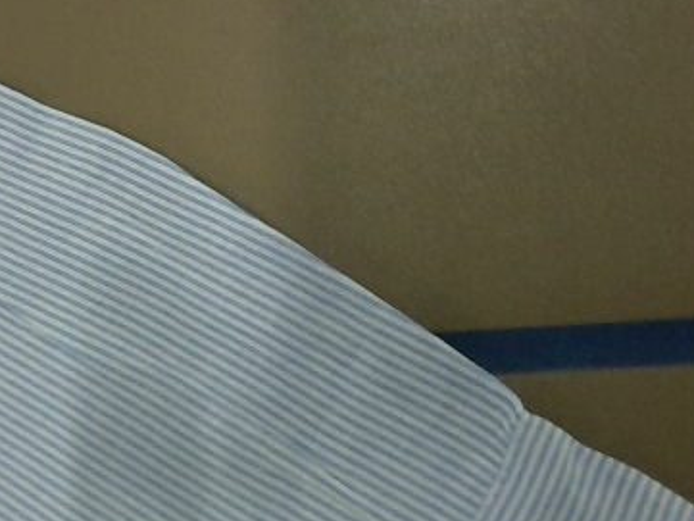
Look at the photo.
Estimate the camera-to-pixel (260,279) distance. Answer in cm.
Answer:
21.0
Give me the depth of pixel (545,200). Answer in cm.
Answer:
20.5
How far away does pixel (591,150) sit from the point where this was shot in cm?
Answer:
20.6
